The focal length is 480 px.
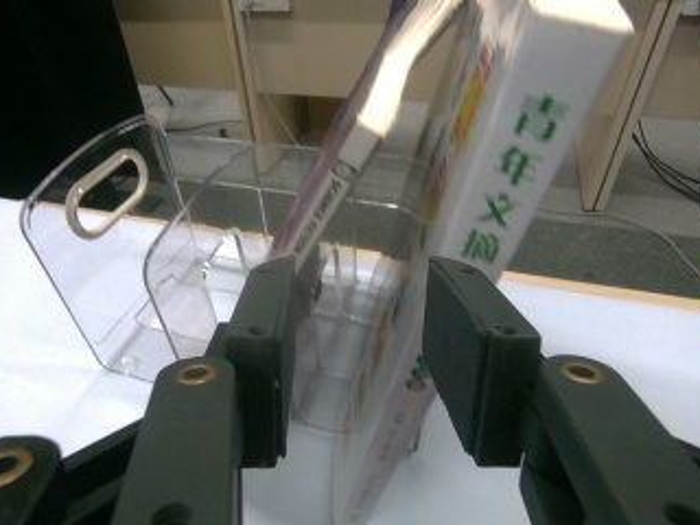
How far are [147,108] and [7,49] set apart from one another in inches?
43.23

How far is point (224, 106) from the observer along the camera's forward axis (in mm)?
2312

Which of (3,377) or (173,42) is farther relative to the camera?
(173,42)

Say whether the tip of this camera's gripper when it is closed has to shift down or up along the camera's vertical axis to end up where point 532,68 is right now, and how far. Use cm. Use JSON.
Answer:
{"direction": "up", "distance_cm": 4.4}

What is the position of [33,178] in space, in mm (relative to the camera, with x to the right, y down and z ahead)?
(-1017, -271, 1458)

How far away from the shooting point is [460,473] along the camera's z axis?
0.937ft

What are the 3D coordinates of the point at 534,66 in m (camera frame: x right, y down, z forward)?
(0.035, -0.037, 0.092)

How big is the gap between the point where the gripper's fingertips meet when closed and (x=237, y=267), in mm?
334

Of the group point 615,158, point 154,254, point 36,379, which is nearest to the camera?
point 154,254

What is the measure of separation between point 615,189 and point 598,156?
22.3cm

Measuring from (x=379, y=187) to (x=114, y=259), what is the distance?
0.202 m

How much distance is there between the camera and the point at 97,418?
316 millimetres

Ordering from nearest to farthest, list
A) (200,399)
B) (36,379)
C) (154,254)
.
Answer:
(200,399)
(154,254)
(36,379)

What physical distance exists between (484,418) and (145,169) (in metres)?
0.345

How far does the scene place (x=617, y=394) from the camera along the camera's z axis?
0.209 feet

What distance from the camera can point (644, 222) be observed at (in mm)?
1561

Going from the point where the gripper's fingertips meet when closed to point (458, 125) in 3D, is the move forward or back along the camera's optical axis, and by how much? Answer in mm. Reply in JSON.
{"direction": "forward", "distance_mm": 29}

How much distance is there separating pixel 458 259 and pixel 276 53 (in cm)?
157.2

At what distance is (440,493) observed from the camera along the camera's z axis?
0.908ft

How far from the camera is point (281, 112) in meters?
1.785

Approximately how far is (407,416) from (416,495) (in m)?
0.127

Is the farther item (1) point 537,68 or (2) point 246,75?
(2) point 246,75

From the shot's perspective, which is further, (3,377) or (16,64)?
(16,64)

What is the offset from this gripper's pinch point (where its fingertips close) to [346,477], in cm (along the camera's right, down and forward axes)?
(-0.3, 10.1, 12.4)

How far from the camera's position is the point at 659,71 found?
4.290ft

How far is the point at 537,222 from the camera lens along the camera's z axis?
156.6 centimetres

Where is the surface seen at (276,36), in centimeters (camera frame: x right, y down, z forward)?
(-23.0, -70.5, 146.6)
